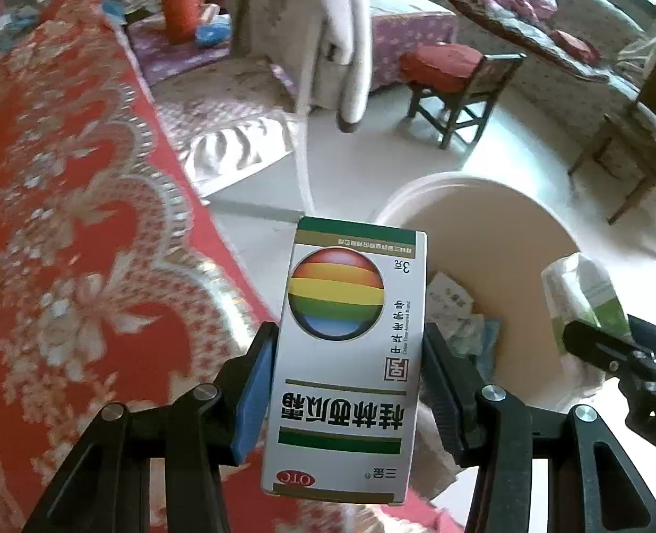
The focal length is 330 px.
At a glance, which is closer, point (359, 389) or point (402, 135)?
point (359, 389)

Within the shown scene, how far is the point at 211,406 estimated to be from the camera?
2.89 inches

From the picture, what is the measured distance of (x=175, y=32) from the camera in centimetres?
85.7

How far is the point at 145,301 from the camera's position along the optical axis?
0.191 m

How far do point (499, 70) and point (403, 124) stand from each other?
0.528 m

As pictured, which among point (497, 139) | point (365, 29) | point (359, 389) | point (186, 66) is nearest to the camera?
point (359, 389)

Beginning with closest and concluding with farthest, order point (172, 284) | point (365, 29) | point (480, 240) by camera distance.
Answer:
point (172, 284) < point (480, 240) < point (365, 29)

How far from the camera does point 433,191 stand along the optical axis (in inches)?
12.43

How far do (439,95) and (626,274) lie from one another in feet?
3.997

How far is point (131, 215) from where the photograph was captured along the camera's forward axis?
0.220 metres

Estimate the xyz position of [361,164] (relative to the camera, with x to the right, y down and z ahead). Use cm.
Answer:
(13.1, -40.3, 124.6)

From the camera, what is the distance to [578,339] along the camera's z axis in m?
0.125

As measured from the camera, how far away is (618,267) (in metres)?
1.086

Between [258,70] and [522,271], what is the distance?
82.5 cm

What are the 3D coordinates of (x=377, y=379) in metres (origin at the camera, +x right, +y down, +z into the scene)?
(0.016, 0.038, 0.103)

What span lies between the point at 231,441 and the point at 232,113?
0.766 metres

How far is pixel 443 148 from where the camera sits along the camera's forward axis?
132.5cm

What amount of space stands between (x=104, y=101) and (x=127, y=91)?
1.31 inches

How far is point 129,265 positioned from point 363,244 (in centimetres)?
17.5

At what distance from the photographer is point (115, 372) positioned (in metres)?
0.169

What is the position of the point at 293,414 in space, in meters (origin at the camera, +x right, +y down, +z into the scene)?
(-0.012, 0.048, 0.098)

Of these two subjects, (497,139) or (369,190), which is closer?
(369,190)

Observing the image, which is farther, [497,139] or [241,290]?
[497,139]
